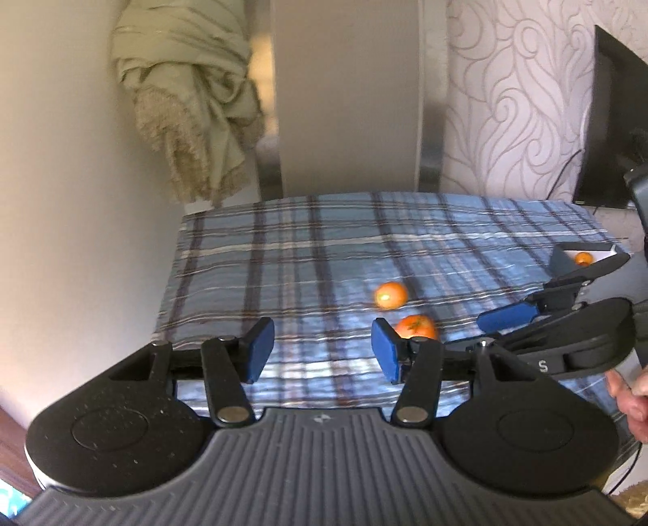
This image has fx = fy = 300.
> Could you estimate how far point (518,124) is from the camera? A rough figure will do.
60 cm
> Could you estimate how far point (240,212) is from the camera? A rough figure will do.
48 cm
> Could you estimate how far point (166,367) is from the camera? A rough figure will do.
8 cm
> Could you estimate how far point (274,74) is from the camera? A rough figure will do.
49 cm
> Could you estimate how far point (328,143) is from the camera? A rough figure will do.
57 cm
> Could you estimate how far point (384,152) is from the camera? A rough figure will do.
59 cm
